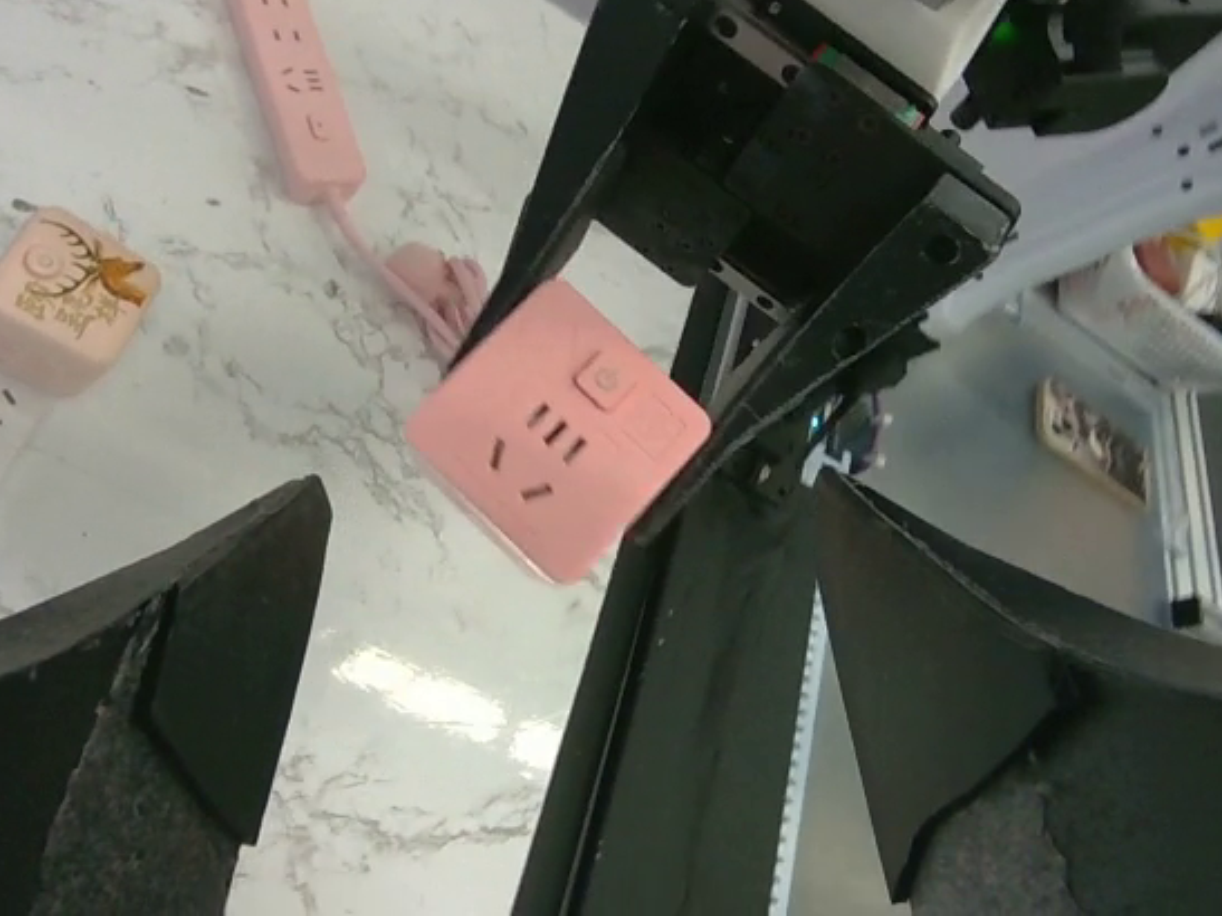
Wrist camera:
Q1. Camera-relative depth: does the pink socket block at 555,430 move closer or farther to get to the pink socket cube at 54,313? Answer in JSON.
A1. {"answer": "farther"}

Q2. To end up at the pink socket block at 555,430, should the pink socket cube at 54,313 be nudged left or right? Answer in JSON.
A2. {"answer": "right"}

Q3. Robot gripper fingers open to 9 centimeters: is the pink socket block at 555,430 too wide to fit between them? Answer in JSON.
A3. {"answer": false}

